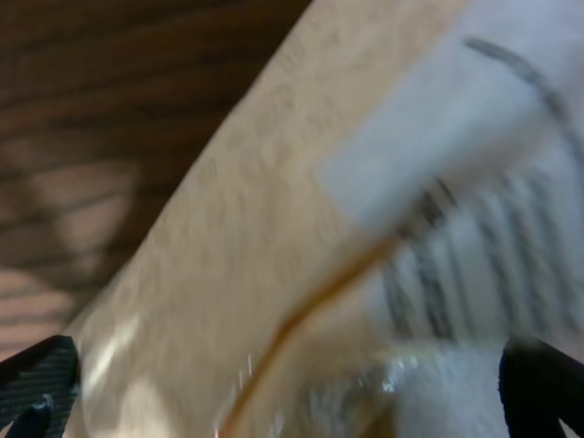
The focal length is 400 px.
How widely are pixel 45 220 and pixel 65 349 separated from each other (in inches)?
1.29

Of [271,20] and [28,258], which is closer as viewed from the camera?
[271,20]

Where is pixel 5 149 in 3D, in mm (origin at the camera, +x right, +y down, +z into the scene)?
(-67, -16, 87)

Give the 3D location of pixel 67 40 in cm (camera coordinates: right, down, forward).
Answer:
(-4.6, -3.7, 7.8)

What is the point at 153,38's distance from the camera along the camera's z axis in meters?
0.08

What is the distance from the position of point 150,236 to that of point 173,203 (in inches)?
0.42

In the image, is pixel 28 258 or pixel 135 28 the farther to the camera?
pixel 28 258

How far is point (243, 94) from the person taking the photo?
86 mm

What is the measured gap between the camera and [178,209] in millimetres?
93

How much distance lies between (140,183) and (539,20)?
0.303ft

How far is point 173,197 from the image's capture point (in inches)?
3.72

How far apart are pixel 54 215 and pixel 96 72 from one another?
0.04 m

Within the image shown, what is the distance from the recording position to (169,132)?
0.09m

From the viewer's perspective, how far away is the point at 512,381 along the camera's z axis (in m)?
0.09

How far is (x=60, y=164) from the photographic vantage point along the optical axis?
3.53 inches

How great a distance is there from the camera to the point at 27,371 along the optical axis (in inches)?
2.92

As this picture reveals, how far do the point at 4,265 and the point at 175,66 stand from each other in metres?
0.07

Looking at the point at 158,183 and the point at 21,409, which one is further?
the point at 158,183

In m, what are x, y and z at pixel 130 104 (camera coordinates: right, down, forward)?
(-0.036, -0.025, 0.085)

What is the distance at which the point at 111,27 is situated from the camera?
3.05 inches

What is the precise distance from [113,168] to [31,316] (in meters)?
0.06
